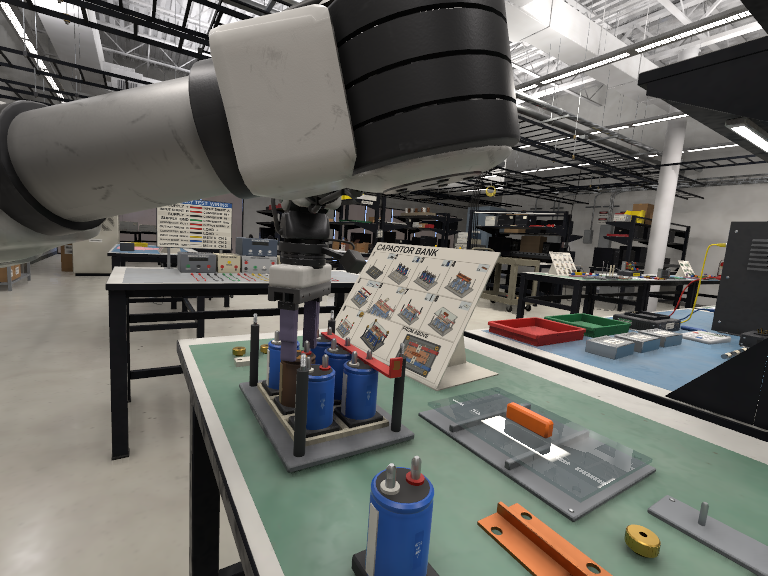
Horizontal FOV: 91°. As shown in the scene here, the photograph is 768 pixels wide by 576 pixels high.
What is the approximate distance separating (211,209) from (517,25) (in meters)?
5.598

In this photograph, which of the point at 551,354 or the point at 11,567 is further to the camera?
the point at 11,567

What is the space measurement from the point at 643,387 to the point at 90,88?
500.09 inches

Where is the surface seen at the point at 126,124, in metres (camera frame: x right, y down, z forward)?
(-0.118, -0.075, 0.173)

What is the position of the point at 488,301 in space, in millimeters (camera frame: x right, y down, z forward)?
(2141, 277, 7749)

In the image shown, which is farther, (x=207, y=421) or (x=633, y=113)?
(x=633, y=113)

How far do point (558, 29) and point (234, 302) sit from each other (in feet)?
21.039

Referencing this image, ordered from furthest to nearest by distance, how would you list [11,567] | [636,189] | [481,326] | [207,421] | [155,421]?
[636,189] > [481,326] > [155,421] > [11,567] > [207,421]

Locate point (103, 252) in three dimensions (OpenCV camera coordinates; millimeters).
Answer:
(-5483, -694, 7393)

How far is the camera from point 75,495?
5.028 feet

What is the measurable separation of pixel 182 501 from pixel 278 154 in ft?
6.010

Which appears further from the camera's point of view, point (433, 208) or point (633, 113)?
point (433, 208)

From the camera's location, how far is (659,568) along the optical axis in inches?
13.36

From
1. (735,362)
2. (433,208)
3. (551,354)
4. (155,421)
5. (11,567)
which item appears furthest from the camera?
(433,208)

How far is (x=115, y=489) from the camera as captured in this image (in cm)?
158.3

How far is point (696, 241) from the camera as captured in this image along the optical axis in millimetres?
9035

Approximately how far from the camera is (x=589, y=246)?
439.96 inches

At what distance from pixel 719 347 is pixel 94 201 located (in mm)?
1648

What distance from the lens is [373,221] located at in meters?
7.584

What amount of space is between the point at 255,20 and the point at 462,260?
704 millimetres

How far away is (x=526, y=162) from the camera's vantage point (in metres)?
12.947

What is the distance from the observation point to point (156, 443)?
1.934m

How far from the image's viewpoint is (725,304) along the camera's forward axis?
150.6 centimetres
